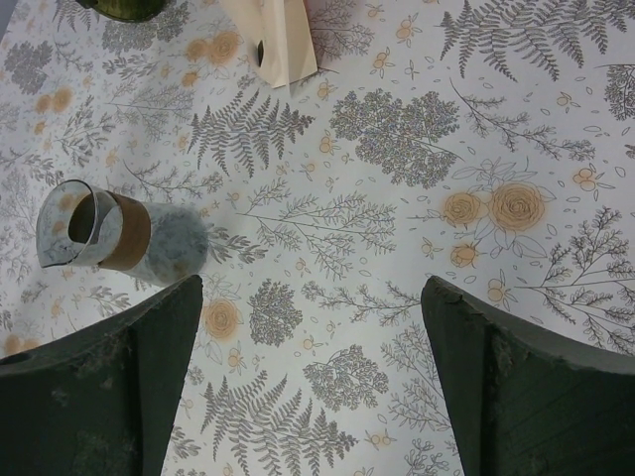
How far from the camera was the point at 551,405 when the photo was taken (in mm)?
69

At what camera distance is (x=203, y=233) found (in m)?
0.419

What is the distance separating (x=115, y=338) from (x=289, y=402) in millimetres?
289

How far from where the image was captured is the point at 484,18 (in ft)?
1.126

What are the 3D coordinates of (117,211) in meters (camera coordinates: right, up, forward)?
(-0.164, 0.023, 0.320)

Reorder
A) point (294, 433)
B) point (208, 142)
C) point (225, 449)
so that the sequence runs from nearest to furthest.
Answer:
1. point (294, 433)
2. point (225, 449)
3. point (208, 142)

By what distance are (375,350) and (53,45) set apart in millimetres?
655

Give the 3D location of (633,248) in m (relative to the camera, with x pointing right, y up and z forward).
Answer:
(0.226, -0.006, 0.273)

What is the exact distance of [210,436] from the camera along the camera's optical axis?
0.372 metres

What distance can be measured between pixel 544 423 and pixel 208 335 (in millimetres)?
361

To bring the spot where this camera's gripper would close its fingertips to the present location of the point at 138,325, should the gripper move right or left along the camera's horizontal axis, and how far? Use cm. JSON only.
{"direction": "left", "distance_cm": 4.3}

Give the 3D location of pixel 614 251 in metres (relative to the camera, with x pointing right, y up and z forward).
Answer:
(0.215, -0.009, 0.277)

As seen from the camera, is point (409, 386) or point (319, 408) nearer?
point (409, 386)

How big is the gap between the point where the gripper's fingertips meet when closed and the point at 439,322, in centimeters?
4.9

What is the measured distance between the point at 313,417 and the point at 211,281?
0.168m

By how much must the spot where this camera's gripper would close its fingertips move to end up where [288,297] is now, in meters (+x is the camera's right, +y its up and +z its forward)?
(-0.024, -0.038, 0.218)

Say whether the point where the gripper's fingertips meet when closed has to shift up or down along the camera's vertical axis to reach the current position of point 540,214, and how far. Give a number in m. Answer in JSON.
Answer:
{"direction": "up", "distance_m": 0.037}

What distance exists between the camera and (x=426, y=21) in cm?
36.4

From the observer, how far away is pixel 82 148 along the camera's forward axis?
0.522m

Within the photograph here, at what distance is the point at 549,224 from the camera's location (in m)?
0.296

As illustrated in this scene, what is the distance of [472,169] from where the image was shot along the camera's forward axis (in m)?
0.325

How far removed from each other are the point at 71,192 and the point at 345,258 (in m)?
0.238

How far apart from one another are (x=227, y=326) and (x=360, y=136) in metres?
0.227

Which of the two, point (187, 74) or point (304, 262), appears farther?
point (187, 74)

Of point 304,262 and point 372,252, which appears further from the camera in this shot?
point 304,262

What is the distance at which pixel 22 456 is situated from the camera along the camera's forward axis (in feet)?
0.204

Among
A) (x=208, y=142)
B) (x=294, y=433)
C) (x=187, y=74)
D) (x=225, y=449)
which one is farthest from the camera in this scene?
(x=187, y=74)
